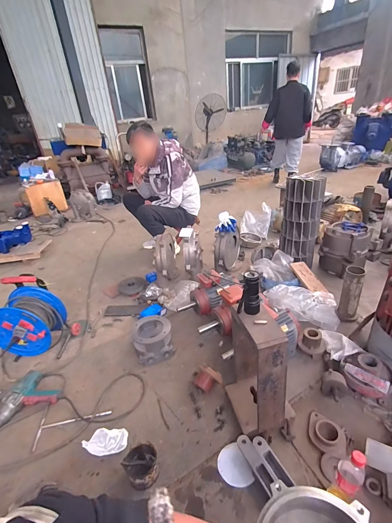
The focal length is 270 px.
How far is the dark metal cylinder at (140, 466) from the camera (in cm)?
86.9
